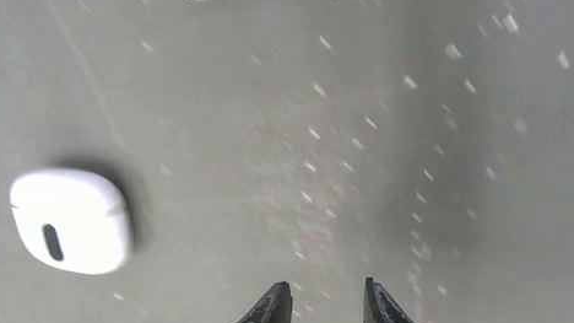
(1) How far must the jaws travel forward to reach the level of the white charging case at (71, 216)?
A: 5 centimetres
B: 3 centimetres
Solution: A
(2) Hey, is the hand aimed at the white charging case at (71, 216) to within about 5 centimetres?
A: No
B: Yes
Solution: A
